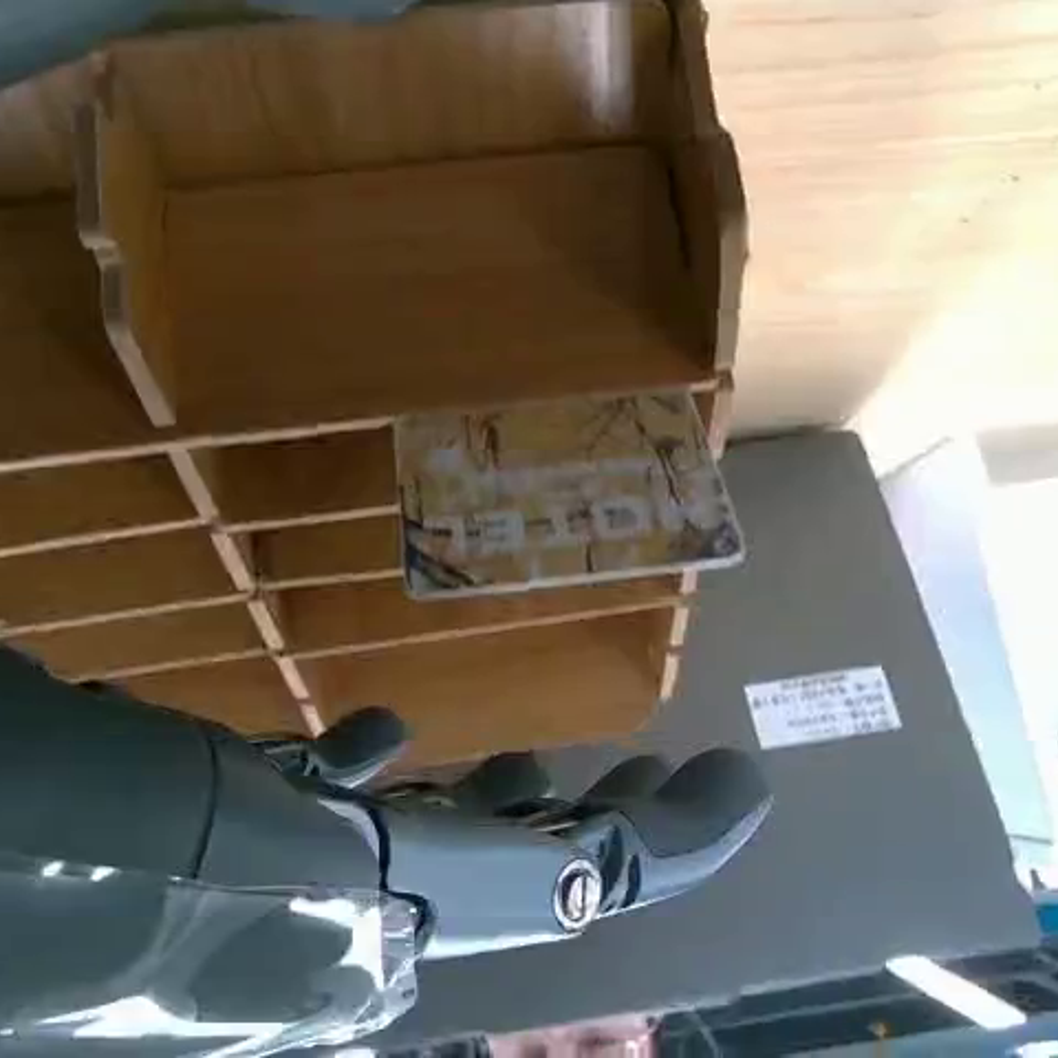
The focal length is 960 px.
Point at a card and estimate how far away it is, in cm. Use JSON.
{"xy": [560, 497], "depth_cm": 15.3}
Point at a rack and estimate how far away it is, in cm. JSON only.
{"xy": [307, 331], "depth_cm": 16.5}
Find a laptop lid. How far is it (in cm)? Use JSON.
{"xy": [880, 818], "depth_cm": 39.1}
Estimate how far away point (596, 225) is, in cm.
17.3
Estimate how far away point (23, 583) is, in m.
0.201
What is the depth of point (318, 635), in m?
0.222
